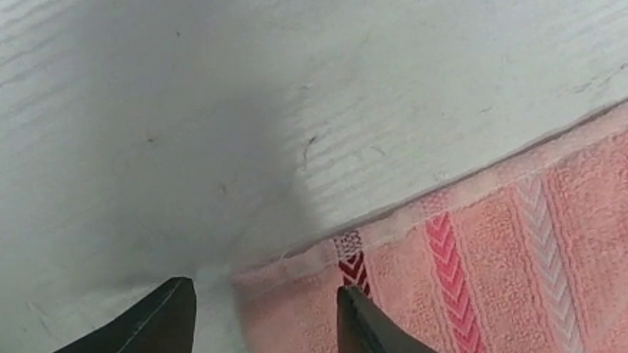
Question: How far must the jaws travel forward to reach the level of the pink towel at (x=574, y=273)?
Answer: around 2.5 centimetres

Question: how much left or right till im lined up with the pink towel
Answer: right by 10.0 centimetres

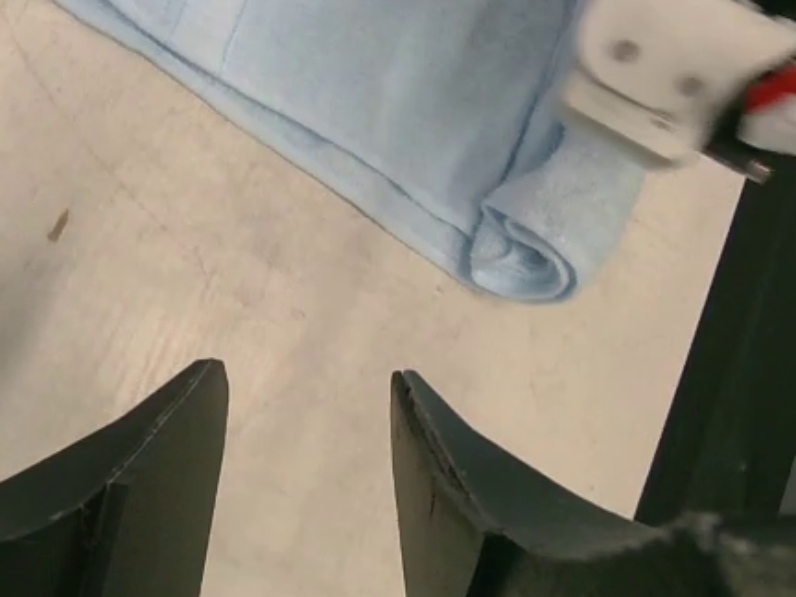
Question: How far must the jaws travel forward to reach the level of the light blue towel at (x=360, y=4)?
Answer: around 21.7 centimetres

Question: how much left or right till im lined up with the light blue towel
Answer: right by 1.5 centimetres

